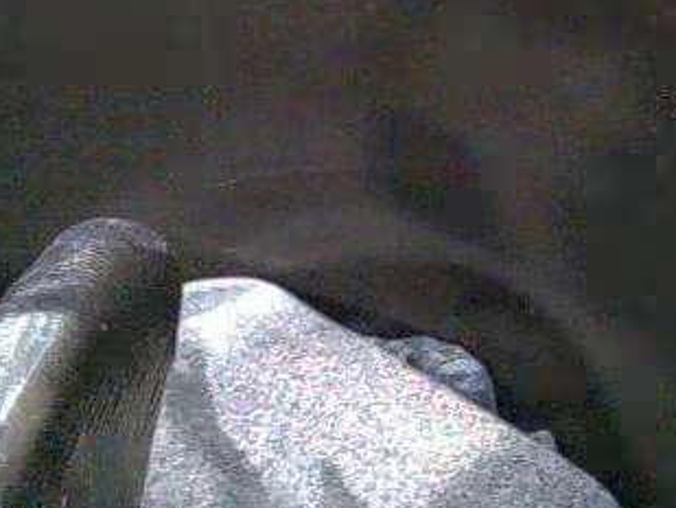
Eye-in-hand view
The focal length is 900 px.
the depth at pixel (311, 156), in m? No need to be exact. roughly 0.22 metres
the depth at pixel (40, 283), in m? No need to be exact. roughly 0.08 metres
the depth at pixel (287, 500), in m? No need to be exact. roughly 0.25 metres
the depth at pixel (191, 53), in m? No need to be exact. roughly 0.20 metres
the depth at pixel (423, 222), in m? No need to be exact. roughly 0.22 metres
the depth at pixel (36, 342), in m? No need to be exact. roughly 0.07 metres
